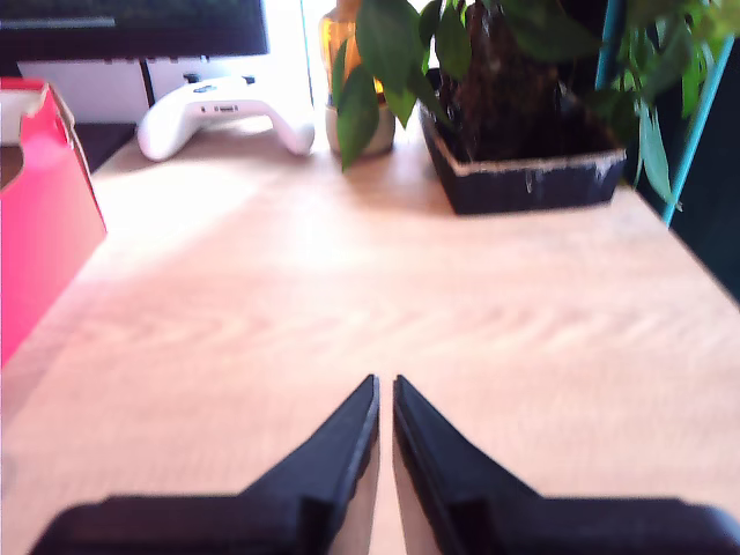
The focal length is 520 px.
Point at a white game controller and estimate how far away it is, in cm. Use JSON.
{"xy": [221, 116], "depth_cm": 48.6}
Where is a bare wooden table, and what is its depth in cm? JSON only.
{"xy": [348, 301], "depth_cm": 31.2}
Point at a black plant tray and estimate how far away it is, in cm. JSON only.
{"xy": [532, 174], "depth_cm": 35.5}
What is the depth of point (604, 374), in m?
0.262
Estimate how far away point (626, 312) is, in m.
0.295
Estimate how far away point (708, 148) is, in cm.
46.7
